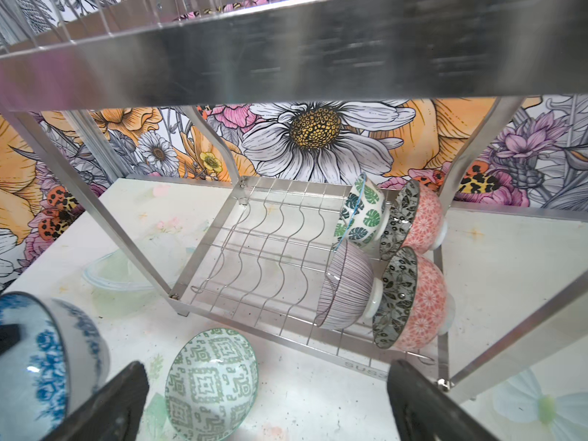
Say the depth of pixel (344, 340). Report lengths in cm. 35.8
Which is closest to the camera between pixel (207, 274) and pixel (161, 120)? pixel (207, 274)
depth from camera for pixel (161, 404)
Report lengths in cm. 31.5
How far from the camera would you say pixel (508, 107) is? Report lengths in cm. 26.7
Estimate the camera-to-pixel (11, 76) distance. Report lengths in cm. 13.9
